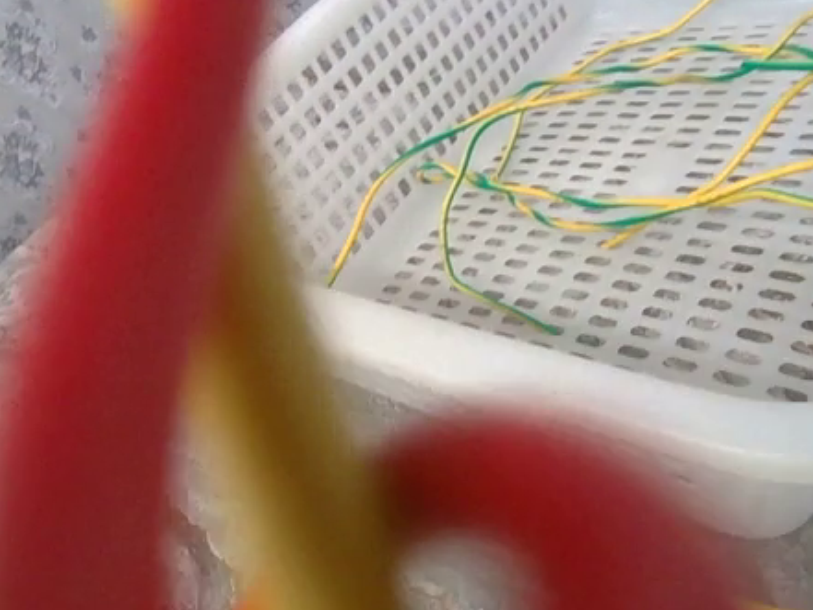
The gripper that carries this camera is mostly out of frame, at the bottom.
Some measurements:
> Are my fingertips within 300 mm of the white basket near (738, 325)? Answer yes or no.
yes
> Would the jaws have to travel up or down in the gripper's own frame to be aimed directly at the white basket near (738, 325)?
down
